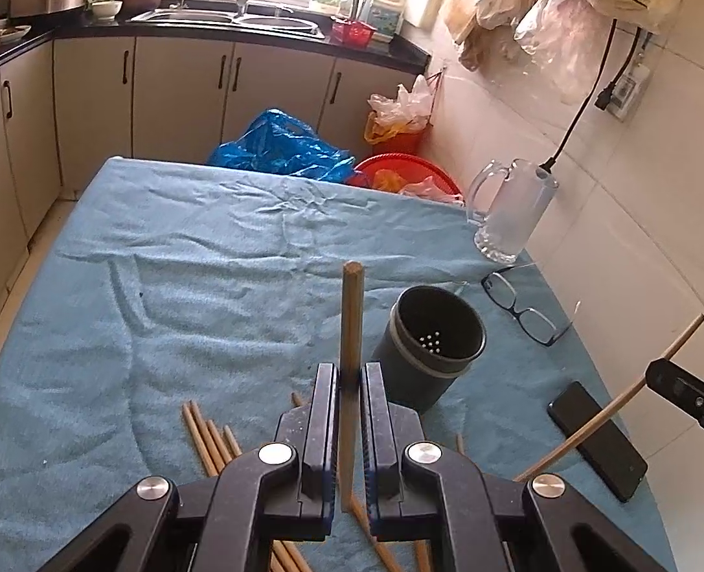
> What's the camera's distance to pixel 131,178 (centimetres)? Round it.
49 centimetres
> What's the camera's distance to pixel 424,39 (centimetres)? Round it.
133 centimetres
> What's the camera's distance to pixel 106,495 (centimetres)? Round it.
22 centimetres
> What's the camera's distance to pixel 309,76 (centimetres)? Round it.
129 centimetres
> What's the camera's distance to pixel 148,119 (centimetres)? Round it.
127 centimetres
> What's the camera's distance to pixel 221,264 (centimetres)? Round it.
43 centimetres
